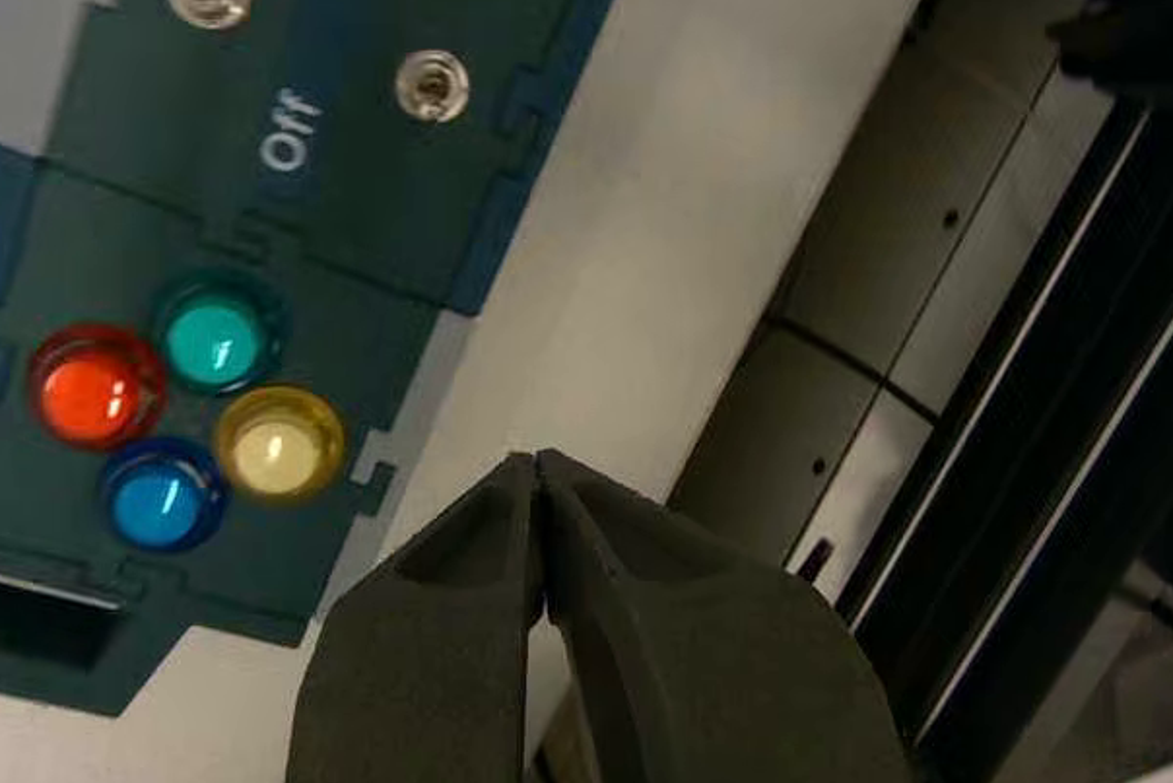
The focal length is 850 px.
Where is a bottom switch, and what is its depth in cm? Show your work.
Position in the image: (432, 84)
Edge pixels: (395, 86), (469, 86)
Span in the image = 469 - 395 = 74 px
Real span ≈ 1.8 cm
Depth = focal length × real span / span in the image = 850 × 1.8 / 74 = 20.7 cm
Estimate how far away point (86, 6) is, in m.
0.187
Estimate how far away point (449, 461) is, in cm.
32.9
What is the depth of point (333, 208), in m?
0.208
